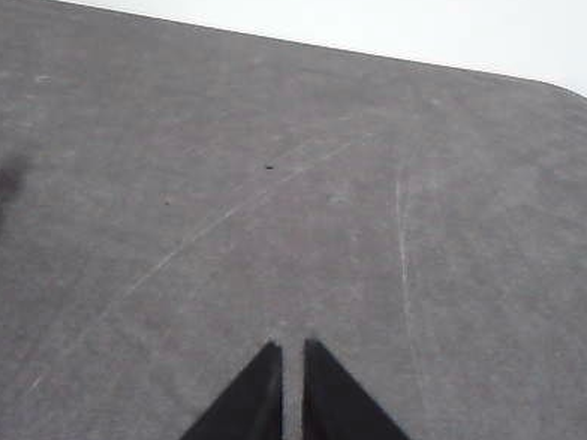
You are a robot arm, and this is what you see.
### whats closer to the camera the spot at pixel (27, 310) or the spot at pixel (469, 267)
the spot at pixel (27, 310)

### Judging by depth only, is the spot at pixel (565, 380) nearer to the viewer than the spot at pixel (294, 124)?
yes

### Work out how much farther the spot at pixel (340, 57) lies from the camera than the spot at pixel (98, 424) does.
0.441 m

